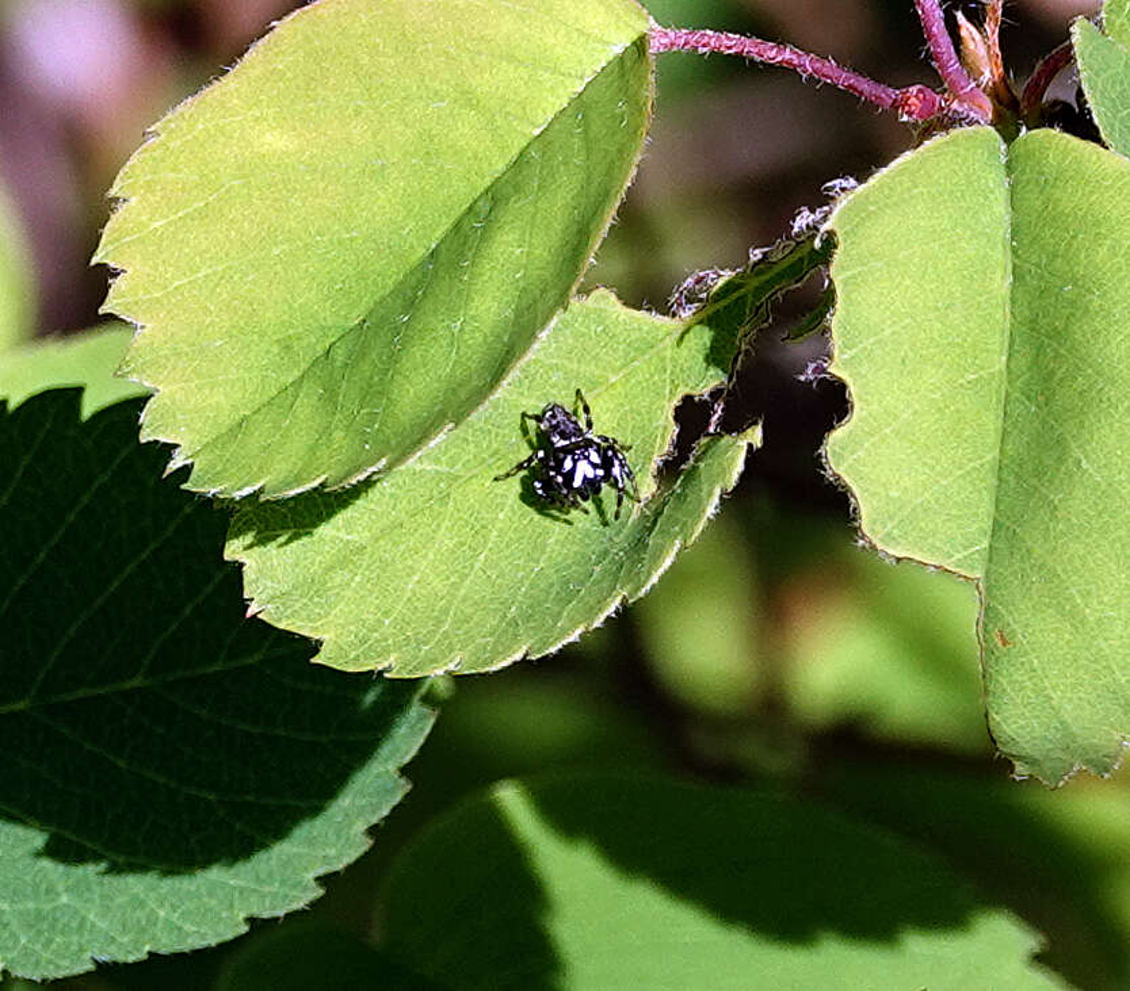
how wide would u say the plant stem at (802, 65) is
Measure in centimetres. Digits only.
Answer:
0.1
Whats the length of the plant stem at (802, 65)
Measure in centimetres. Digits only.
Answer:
1.5
